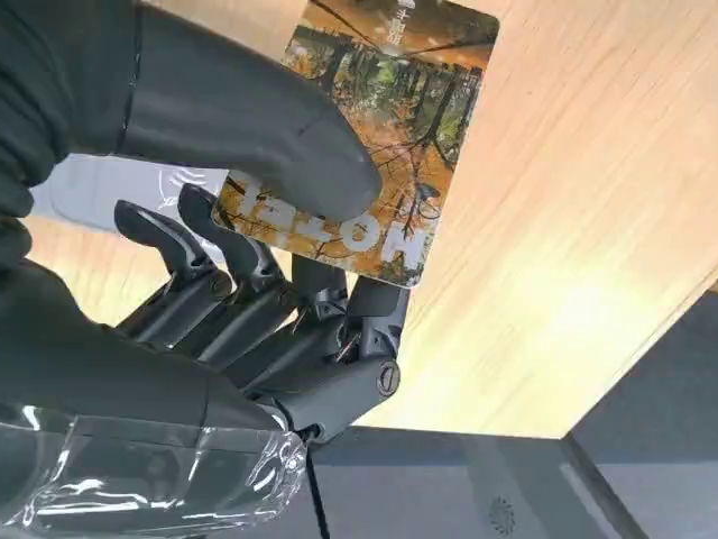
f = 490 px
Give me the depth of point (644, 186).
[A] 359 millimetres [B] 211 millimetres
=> A
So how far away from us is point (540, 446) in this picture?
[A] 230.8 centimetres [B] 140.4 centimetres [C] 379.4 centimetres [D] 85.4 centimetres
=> B
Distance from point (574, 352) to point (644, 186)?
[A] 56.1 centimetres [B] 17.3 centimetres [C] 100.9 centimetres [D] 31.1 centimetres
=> B
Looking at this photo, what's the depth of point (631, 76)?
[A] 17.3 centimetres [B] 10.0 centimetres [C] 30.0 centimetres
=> C
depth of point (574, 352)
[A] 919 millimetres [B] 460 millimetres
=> B
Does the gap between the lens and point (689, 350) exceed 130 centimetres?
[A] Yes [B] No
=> A
